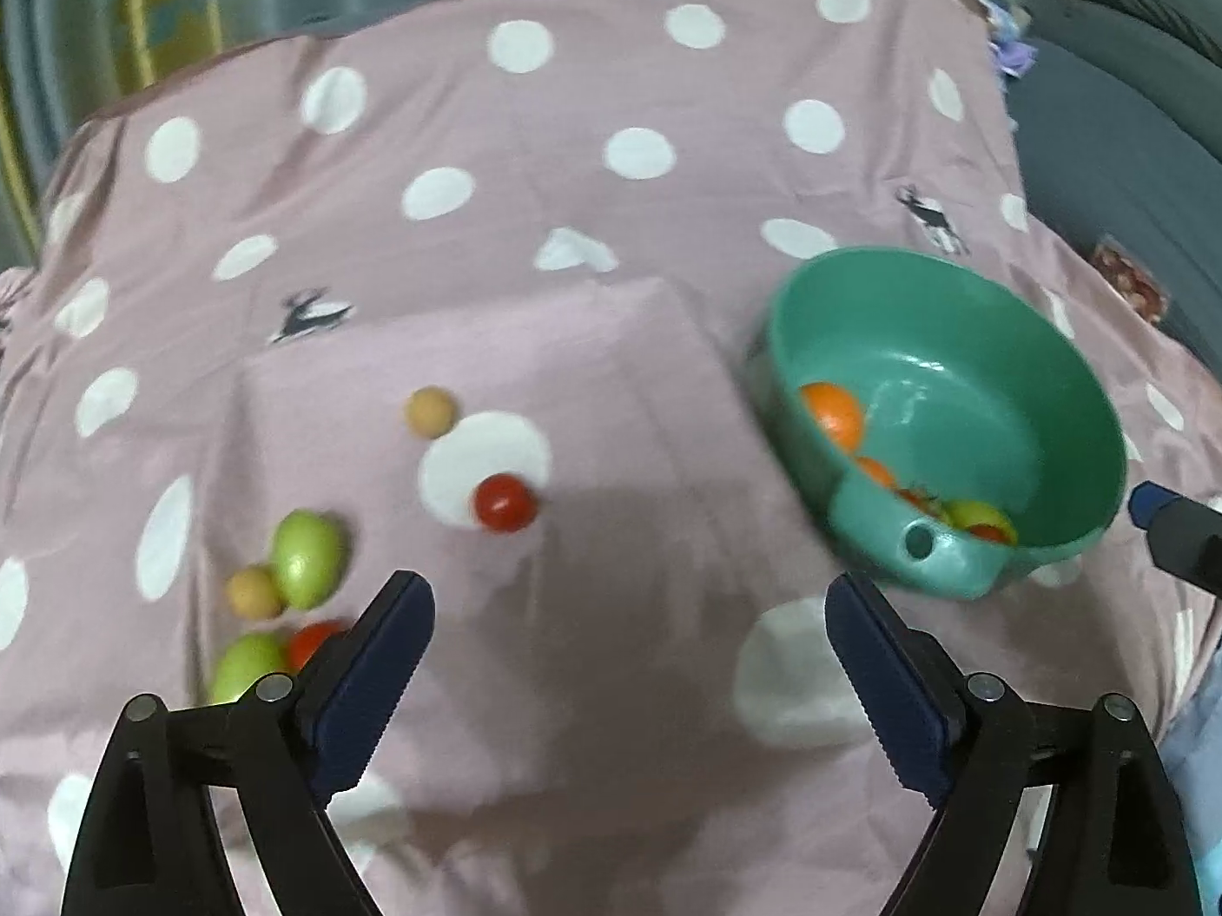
Input: Which way would a fan aimed from the green fruit located at (309, 559) at the small red tomato located at (505, 503) push the air, left or right as seen by the camera?
Output: right
Input: Which of the small red tomato located at (505, 503) or the green fruit located at (309, 559) would a right-to-left scan of the image pass over second?
Output: the green fruit
